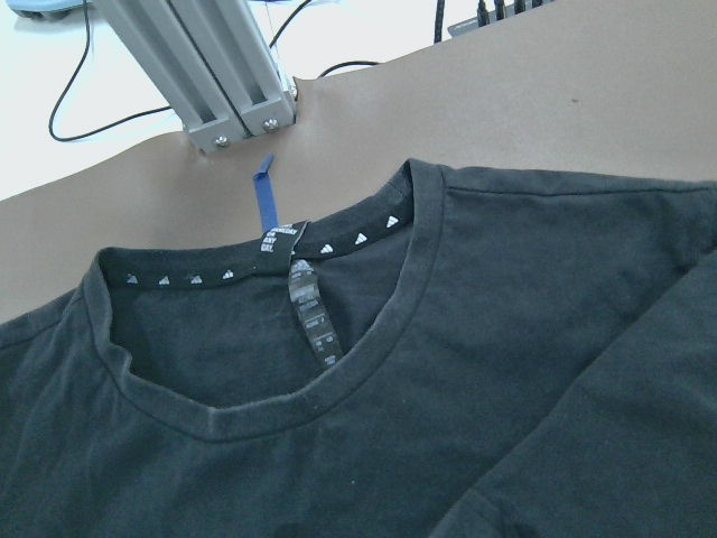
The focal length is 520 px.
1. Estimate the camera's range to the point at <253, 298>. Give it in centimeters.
27.6
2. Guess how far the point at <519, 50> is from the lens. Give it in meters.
0.314
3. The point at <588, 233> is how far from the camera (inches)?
9.8
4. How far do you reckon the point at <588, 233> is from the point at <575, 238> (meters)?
0.007
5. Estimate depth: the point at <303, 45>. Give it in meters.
0.518
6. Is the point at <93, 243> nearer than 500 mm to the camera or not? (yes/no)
yes
